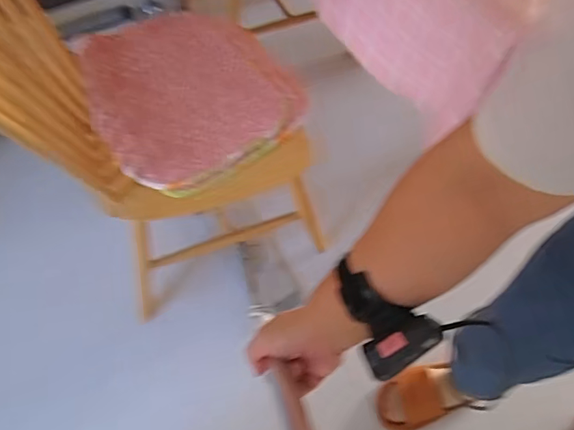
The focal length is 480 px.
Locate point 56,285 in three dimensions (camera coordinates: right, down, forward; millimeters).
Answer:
(-506, 152, 1153)

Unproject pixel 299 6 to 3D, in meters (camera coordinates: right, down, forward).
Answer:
(0.050, -0.779, 1.743)

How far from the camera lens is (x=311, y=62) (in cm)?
145.2

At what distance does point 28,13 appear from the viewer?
0.877 metres

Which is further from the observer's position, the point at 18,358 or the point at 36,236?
the point at 36,236

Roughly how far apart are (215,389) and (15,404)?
15.17 inches

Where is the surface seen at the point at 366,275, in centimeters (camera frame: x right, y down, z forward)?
(7.0, 5.0, 41.4)

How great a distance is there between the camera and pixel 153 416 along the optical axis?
1.097m

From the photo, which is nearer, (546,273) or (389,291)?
(389,291)

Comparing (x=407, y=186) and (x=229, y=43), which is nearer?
(x=407, y=186)

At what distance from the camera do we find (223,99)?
0.963 metres

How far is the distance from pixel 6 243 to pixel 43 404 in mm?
378

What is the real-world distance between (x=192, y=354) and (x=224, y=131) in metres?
0.541

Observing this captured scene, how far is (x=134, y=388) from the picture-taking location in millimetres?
1116

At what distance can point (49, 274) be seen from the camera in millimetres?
1158

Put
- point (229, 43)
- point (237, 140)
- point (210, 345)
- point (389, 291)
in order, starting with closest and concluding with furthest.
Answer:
point (389, 291) → point (237, 140) → point (229, 43) → point (210, 345)

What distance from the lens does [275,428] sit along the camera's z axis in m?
1.092

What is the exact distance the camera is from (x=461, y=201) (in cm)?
35.2

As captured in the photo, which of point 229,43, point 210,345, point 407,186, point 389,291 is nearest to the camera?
point 407,186

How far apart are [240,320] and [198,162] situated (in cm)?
46.8

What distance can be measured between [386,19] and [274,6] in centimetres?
111.6

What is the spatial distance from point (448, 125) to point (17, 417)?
0.994 metres

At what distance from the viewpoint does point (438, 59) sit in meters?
0.781
